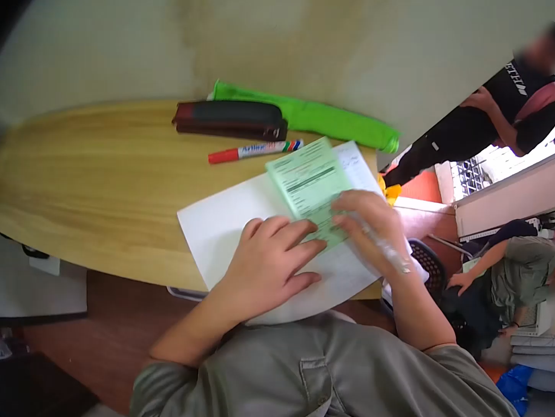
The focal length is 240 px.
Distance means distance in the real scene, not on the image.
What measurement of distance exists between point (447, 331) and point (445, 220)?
5.282 feet

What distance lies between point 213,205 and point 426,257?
3.630 ft

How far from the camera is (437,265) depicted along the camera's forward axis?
982 millimetres

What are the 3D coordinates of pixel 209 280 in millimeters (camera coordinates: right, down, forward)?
(-92, 92, 291)

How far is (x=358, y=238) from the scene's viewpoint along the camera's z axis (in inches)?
10.47

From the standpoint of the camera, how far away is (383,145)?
37.1 centimetres

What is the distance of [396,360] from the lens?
0.606 feet

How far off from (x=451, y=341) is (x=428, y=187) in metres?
1.763

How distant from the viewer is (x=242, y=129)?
0.341 m

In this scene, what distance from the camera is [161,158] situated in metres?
0.317

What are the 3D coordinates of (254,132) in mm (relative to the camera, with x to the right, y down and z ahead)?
(-37, -114, 344)

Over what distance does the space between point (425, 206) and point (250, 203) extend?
1644mm

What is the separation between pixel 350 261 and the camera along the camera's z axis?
310 millimetres

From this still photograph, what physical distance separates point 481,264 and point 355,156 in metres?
1.062

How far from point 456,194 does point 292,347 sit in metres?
2.004

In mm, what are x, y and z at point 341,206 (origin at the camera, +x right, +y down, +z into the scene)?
(79, -3, 283)

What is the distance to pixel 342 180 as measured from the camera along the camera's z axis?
1.124ft

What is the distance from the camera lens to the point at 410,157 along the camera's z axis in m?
1.098
